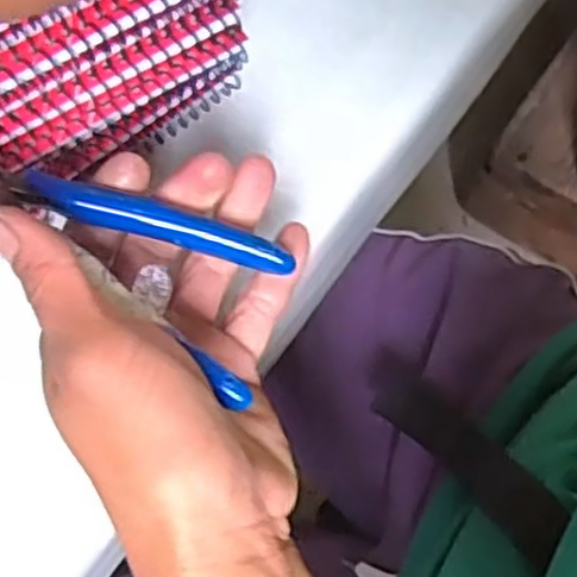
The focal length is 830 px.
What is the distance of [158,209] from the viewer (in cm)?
26.8

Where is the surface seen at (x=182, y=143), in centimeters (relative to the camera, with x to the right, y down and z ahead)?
(-4.5, -6.1, 34.9)

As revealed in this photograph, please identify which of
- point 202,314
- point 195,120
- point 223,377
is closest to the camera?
point 223,377

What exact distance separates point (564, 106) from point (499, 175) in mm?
122

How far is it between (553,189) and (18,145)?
0.973m

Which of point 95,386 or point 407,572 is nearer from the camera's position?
point 95,386

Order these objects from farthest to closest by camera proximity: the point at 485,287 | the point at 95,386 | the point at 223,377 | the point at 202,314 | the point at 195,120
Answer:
the point at 485,287 → the point at 195,120 → the point at 202,314 → the point at 223,377 → the point at 95,386

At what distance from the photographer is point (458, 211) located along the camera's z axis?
4.402 feet

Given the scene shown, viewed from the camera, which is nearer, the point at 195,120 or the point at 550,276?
the point at 195,120

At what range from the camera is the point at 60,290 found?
0.220m

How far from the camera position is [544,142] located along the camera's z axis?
45.39 inches

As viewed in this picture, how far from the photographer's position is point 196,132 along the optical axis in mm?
353

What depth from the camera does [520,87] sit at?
1202 millimetres

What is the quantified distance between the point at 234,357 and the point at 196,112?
128 millimetres

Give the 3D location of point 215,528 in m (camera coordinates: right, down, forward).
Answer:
(-0.019, 0.062, 0.213)

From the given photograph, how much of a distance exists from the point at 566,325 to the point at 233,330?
0.834 feet

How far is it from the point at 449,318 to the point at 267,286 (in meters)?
0.218

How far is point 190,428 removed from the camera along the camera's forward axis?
0.210 metres

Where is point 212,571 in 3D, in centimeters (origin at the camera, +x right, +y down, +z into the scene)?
(-2.0, 7.3, 21.2)

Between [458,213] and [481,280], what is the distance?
0.873 m

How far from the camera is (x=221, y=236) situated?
273 millimetres

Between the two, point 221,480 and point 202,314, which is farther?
point 202,314

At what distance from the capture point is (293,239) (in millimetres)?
291
